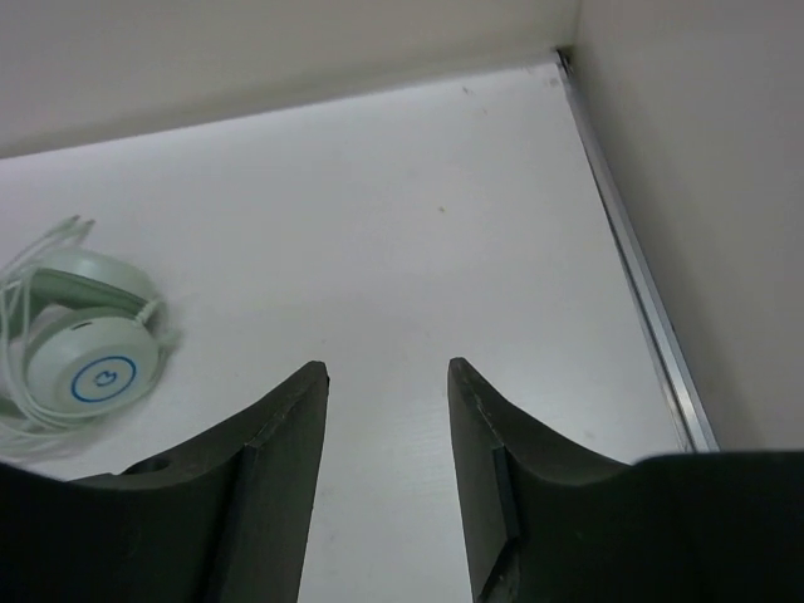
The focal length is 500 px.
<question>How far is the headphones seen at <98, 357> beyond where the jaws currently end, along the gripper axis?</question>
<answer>About 14.8 centimetres</answer>
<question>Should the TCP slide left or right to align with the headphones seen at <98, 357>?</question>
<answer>Left</answer>
